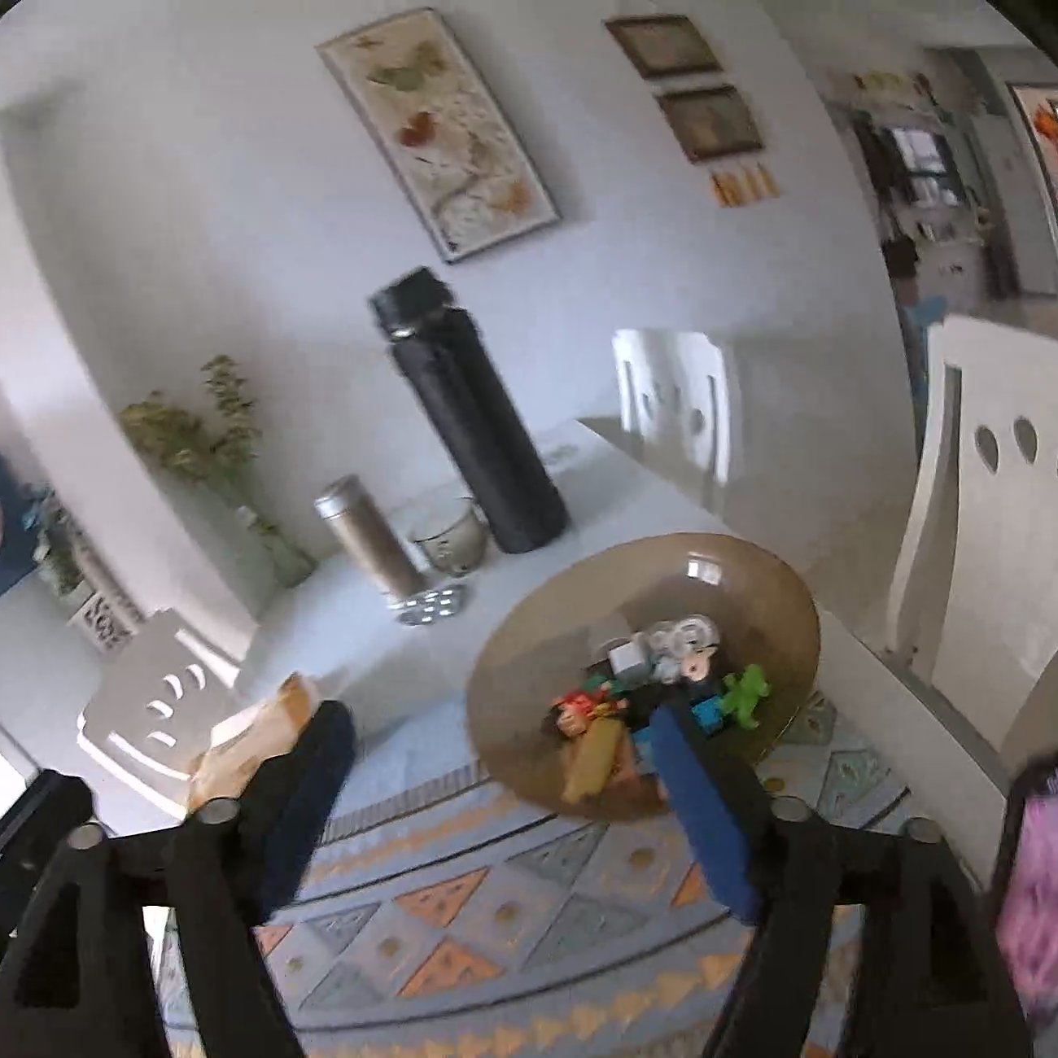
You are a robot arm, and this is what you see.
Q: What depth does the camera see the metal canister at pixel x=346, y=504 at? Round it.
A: ~64 cm
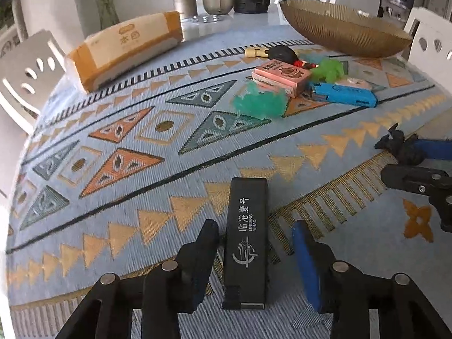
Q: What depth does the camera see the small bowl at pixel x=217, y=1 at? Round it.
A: ~47 cm
